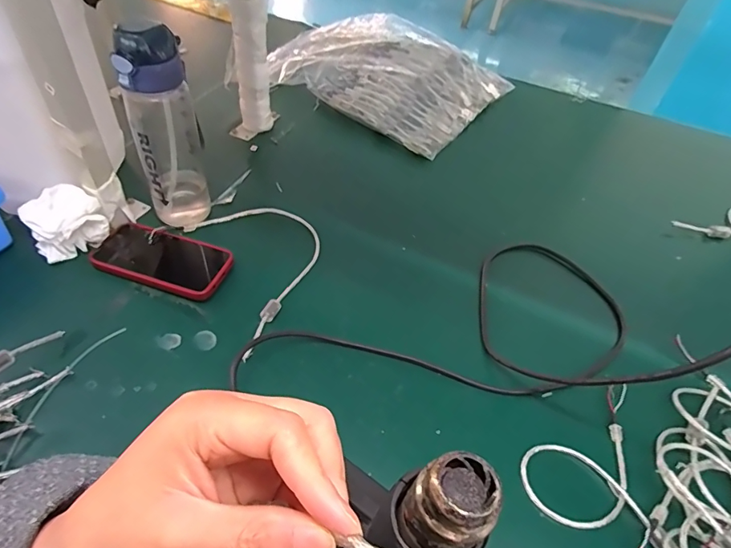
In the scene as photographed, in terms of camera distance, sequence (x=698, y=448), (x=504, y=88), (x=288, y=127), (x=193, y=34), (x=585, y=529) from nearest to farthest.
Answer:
(x=585, y=529)
(x=698, y=448)
(x=288, y=127)
(x=504, y=88)
(x=193, y=34)

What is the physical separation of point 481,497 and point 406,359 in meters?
0.307

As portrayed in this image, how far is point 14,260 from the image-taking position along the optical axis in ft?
1.684

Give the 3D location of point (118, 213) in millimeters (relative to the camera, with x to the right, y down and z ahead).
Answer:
(-318, -77, 560)

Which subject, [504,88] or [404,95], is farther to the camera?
[504,88]

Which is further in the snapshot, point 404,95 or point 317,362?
point 404,95

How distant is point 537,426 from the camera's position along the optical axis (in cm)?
46.5

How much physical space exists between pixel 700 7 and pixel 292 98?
4.609ft

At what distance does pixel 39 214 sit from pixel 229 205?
0.234 m

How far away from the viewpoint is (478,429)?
45.4 cm

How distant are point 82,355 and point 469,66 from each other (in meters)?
0.829

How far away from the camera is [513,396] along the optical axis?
1.592 ft

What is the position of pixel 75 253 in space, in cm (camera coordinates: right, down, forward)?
(-36.4, -2.6, 53.9)

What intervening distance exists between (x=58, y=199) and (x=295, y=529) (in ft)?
1.749

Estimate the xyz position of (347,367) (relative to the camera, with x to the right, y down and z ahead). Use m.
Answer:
(-0.021, 0.102, 0.483)

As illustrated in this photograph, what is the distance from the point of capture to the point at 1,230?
19.81 inches

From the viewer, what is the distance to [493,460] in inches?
16.99

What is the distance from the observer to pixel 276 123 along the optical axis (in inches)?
31.49

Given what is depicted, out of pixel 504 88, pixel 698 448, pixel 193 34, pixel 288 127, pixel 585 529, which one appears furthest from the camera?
pixel 193 34

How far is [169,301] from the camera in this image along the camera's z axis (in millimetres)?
517

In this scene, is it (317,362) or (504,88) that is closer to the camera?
(317,362)

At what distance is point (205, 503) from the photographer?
5.91 inches

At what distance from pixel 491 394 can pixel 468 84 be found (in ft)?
2.040
